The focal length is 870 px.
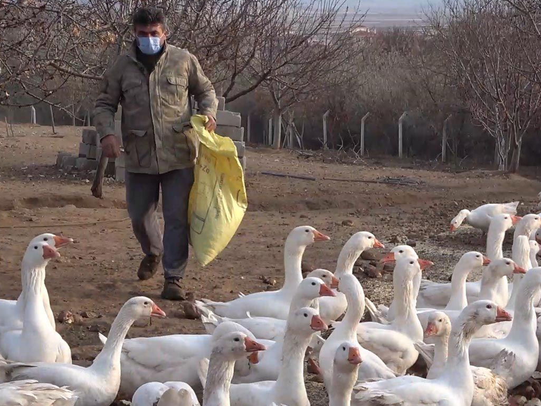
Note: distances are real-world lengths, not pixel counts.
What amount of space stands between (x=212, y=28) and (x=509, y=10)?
8845mm

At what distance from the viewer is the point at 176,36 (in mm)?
12763

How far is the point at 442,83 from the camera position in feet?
98.5

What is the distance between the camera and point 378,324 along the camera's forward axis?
608 cm

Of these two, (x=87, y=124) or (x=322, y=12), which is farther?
(x=87, y=124)

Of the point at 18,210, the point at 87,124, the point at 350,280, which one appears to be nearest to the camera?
the point at 350,280

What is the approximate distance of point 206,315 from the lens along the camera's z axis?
5.91m

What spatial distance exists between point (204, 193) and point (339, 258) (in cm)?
123

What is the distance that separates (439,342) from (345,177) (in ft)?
40.2

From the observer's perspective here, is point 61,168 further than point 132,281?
Yes

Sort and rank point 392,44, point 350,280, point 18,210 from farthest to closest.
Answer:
point 392,44 → point 18,210 → point 350,280

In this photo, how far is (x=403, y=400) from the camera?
14.9 feet

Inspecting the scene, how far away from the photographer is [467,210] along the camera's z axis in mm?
10664

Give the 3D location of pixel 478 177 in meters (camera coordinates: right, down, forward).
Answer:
(4.35, -0.54, 18.12)

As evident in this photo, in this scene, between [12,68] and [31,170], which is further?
[31,170]

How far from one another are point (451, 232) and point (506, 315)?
5.82m

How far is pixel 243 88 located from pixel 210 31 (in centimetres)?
2056

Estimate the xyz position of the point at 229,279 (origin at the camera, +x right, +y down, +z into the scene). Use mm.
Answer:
(-379, 715, 8139)

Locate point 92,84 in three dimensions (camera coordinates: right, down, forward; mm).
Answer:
(-3152, -2106, 15495)

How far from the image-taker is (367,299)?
6.50m

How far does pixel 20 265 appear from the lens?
8.05 metres

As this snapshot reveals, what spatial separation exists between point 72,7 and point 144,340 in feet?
12.9

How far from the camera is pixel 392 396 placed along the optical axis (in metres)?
4.53
